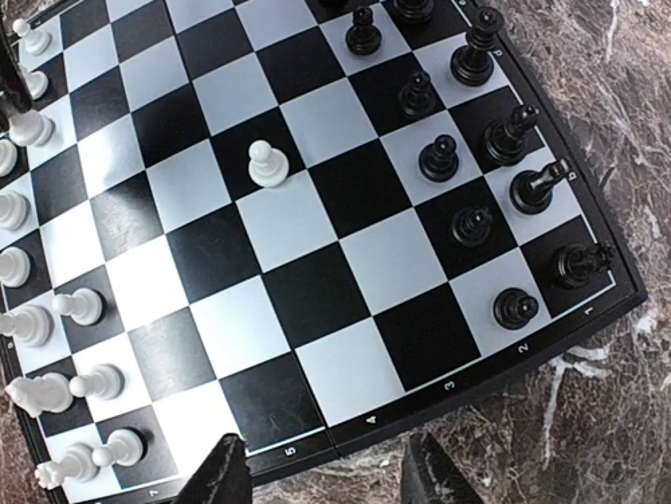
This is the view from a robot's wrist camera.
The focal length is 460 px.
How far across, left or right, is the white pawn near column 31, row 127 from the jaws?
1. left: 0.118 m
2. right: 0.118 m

1. left: 0.118 m

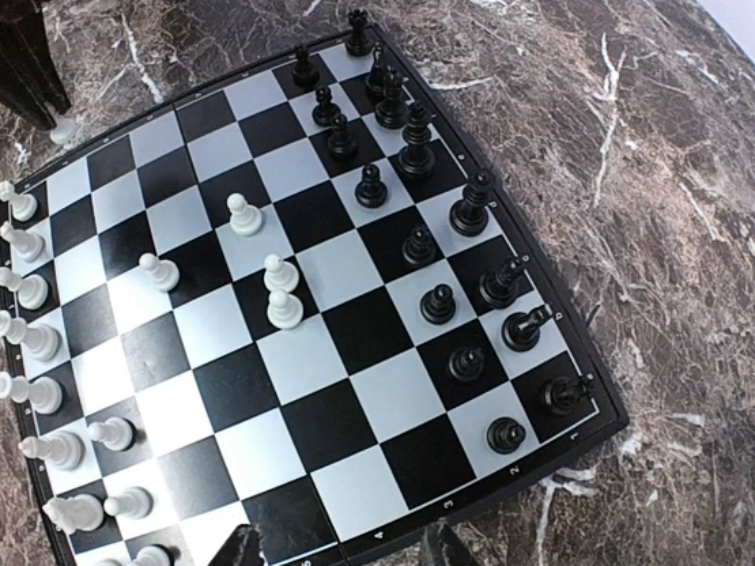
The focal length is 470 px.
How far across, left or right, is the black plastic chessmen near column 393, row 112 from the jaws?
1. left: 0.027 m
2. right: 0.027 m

2. right: 0.027 m

